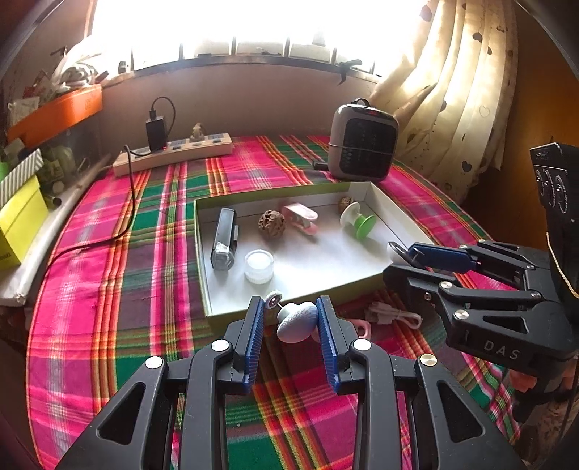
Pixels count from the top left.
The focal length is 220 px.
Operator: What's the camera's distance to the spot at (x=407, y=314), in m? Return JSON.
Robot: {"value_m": 0.179}
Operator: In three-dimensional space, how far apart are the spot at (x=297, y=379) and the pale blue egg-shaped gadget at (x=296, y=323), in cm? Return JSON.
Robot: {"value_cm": 7.1}
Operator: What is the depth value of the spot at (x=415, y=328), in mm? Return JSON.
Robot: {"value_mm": 175}
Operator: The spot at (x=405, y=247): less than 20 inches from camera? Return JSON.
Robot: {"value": true}
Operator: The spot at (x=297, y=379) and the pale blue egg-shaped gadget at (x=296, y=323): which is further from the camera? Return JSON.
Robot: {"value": "spot at (x=297, y=379)"}
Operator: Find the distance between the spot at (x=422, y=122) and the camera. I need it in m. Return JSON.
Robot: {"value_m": 0.542}
